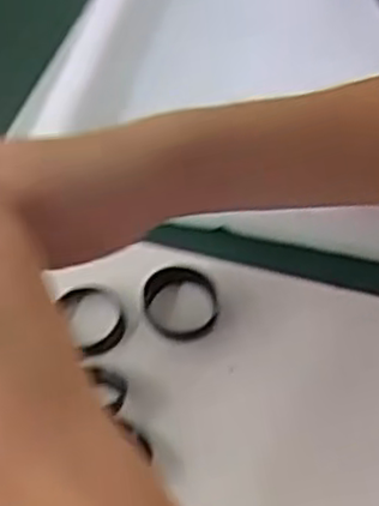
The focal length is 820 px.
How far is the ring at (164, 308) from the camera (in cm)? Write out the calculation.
Endpoints: (142, 304), (219, 304)
Physical span ≈ 4.4 cm
Apparent span = 219 - 142 = 77 px
Distance from the camera = focal length · physical span / apparent span = 820 · 4.4 / 77 = 46.9 cm
